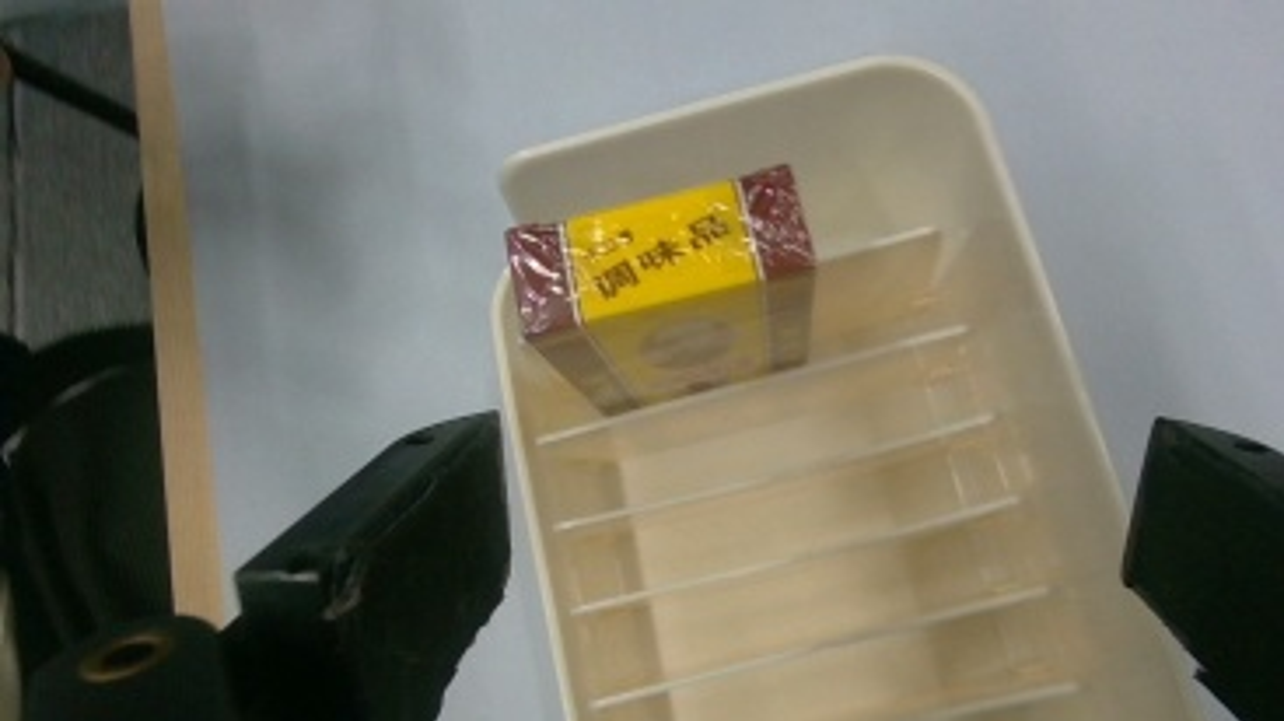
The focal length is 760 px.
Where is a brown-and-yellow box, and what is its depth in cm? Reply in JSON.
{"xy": [662, 285], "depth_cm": 14.7}
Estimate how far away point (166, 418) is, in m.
0.291
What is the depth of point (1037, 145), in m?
0.288
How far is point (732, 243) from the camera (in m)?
0.148
